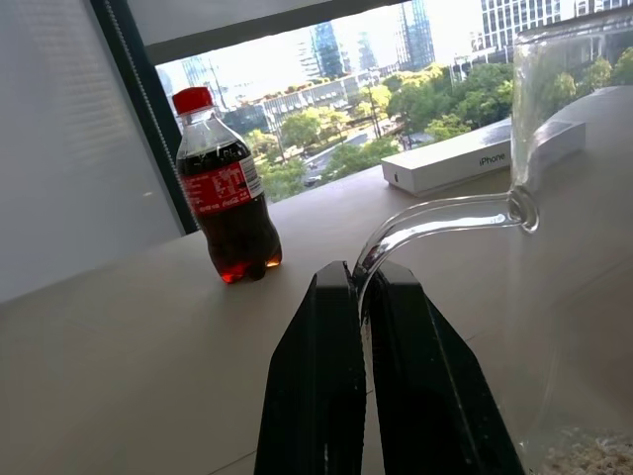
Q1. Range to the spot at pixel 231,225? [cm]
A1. About 31.4 cm

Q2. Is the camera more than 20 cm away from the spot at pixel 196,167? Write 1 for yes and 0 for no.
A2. 1

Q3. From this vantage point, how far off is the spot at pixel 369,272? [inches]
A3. About 3.4 in

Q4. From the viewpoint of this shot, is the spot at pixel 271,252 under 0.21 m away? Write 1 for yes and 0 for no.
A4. 0

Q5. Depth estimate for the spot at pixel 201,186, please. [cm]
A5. About 30.1 cm

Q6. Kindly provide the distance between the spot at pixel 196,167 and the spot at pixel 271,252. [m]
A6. About 0.093 m

